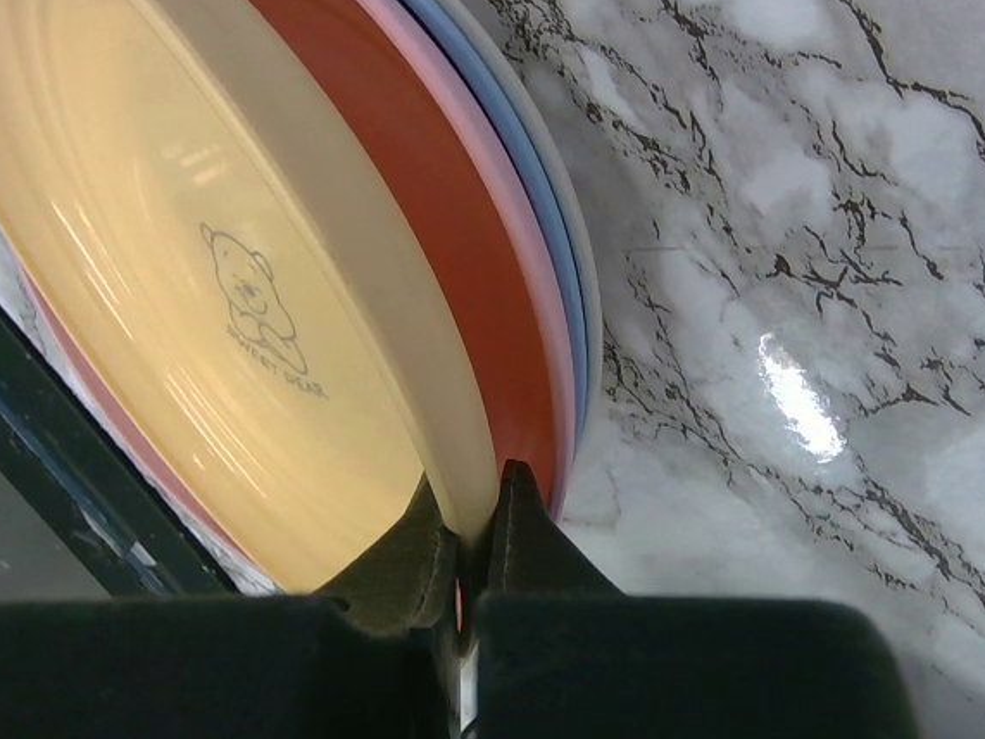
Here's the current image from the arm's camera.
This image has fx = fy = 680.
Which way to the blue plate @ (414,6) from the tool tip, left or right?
Left.
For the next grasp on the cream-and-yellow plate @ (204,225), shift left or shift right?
Left.
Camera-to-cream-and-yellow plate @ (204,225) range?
0.165 m.
